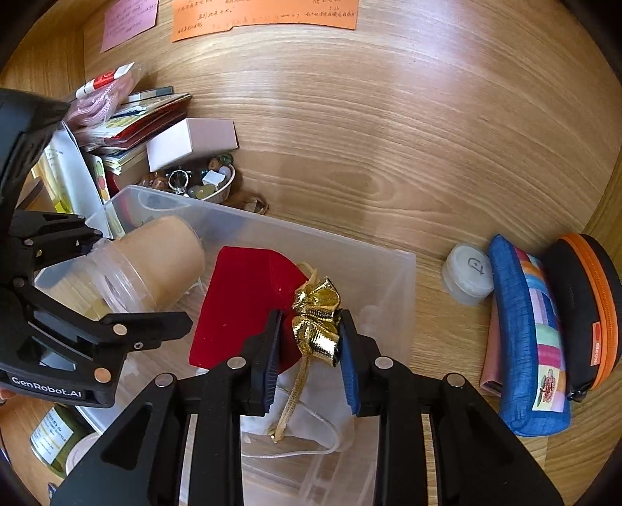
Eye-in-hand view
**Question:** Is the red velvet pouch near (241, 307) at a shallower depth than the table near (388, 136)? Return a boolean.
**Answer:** True

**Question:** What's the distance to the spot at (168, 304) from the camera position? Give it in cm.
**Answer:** 13.1

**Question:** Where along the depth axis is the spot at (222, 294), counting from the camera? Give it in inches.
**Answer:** 5.0

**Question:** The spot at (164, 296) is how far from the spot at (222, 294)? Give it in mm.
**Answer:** 40

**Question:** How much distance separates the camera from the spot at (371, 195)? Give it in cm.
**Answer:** 23.6

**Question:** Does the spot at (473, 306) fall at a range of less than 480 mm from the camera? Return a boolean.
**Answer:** True

